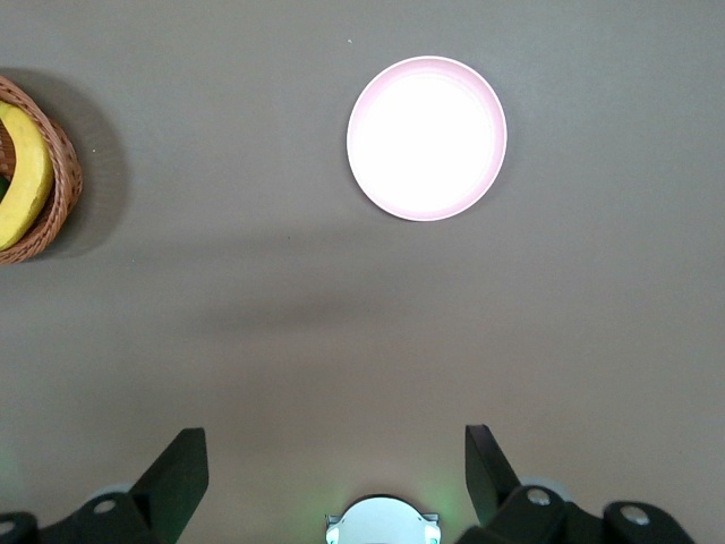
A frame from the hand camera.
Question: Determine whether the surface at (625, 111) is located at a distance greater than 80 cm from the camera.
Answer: no

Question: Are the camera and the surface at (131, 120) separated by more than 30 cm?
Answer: yes

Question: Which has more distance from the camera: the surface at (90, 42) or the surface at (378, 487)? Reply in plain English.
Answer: The surface at (378, 487).

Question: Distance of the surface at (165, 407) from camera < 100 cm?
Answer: yes

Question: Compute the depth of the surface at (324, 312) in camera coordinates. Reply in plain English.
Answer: 62.9 cm.

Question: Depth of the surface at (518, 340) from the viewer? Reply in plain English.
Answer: Around 62.2 cm.

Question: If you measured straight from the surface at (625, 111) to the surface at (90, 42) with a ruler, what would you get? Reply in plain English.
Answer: Best guess: 68.4 cm.

